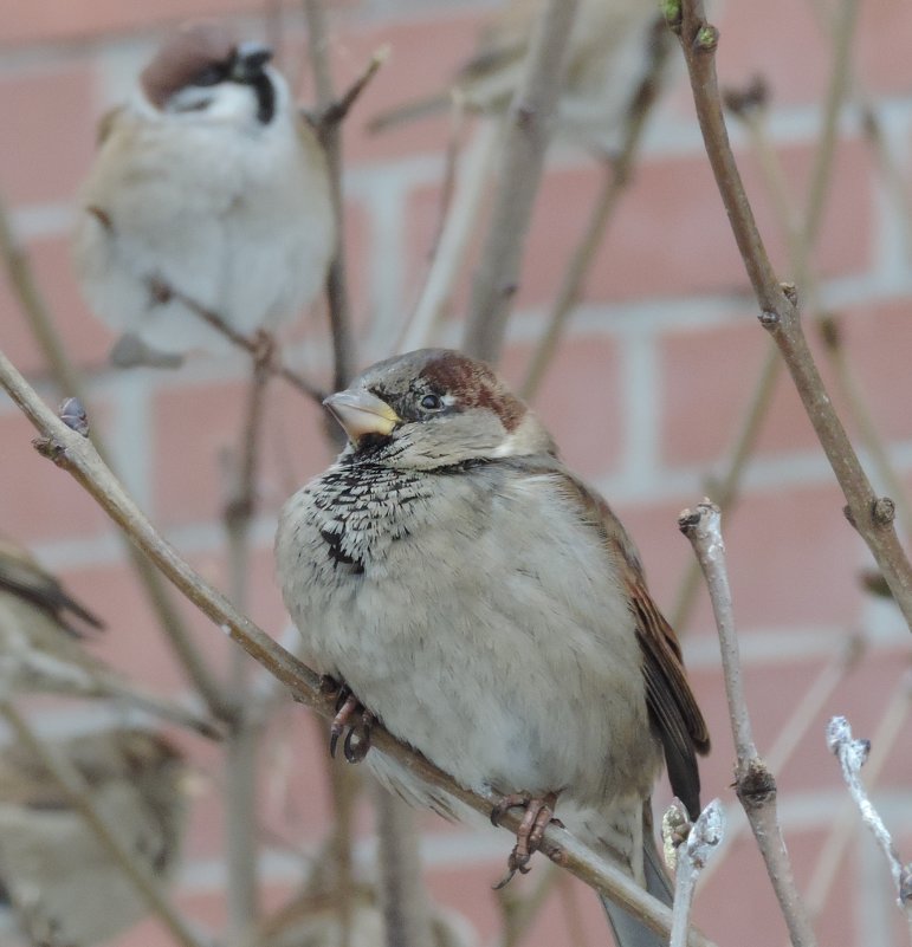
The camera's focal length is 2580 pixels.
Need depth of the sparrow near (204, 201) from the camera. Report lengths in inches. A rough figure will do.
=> 24 in
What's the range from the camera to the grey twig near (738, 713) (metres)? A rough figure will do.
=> 0.36 m
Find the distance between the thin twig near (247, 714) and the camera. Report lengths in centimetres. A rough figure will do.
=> 56 cm
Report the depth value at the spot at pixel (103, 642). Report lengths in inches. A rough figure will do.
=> 26 in
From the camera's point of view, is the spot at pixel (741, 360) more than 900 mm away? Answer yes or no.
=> No
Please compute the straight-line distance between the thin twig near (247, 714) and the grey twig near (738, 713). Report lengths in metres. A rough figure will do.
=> 0.22 m
